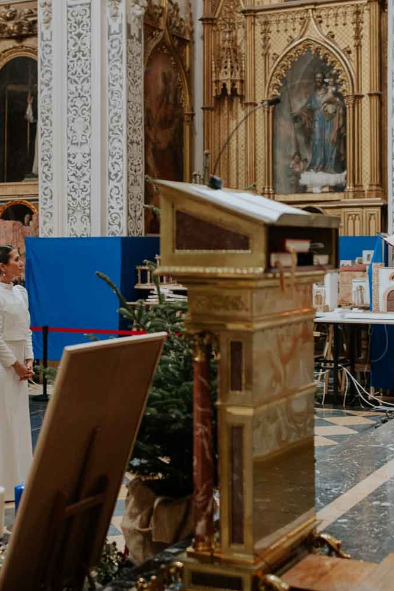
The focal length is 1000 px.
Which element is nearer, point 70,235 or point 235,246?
point 235,246

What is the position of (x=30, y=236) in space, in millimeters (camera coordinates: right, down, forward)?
(-2493, -889, 14843)

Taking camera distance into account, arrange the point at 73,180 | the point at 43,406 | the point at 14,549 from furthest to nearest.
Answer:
the point at 73,180 → the point at 43,406 → the point at 14,549

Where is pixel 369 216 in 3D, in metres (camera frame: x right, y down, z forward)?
(2.41, -1.11, 14.00)

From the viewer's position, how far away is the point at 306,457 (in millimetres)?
3362

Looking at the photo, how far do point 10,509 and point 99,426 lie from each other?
3306mm

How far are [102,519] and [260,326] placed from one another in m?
0.95

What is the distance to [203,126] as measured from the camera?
15413mm

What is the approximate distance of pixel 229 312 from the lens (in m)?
2.93

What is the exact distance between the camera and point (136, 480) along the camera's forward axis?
3952mm

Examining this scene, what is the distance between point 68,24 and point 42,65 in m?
0.63

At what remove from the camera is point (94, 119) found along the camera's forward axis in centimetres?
1230

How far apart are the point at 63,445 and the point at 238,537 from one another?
1.90ft

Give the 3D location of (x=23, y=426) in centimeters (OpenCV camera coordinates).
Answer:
(-111, 83, 639)

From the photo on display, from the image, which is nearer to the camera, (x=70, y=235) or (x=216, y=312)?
(x=216, y=312)

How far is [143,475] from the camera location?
399 cm

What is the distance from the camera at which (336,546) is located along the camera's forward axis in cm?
346

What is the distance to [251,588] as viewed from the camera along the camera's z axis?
2914mm

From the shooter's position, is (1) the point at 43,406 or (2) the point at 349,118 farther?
(2) the point at 349,118

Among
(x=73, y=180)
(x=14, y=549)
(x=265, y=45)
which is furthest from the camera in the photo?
(x=265, y=45)

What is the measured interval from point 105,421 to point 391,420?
395 cm

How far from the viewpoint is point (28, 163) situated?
1584 centimetres

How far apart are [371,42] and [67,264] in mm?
5519
